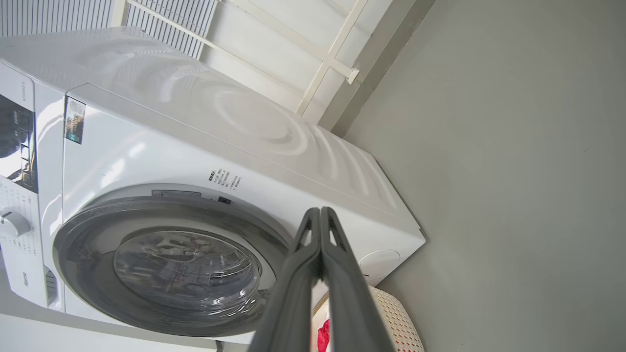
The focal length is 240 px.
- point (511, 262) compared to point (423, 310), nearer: Point (511, 262)
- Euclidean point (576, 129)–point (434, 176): 11.2 inches
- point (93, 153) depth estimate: 14.3 inches
